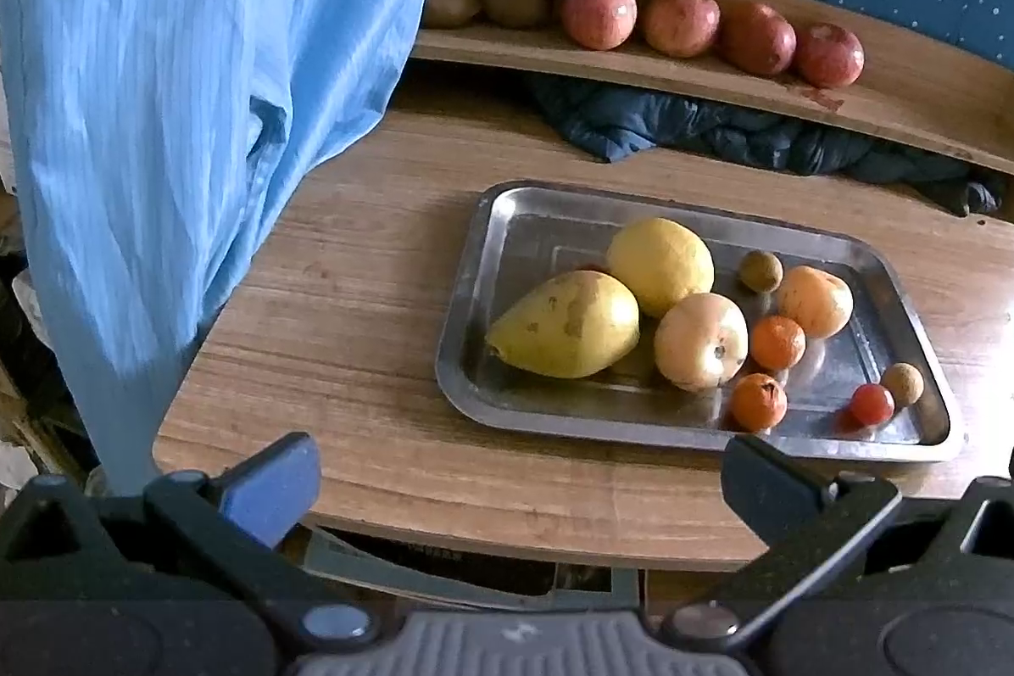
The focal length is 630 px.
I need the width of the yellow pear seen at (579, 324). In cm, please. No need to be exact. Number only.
5
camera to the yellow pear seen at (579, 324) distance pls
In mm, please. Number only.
291
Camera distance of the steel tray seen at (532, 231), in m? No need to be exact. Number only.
0.41
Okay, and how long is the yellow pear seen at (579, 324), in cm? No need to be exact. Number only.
7
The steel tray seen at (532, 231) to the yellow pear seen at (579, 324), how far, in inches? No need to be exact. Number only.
5
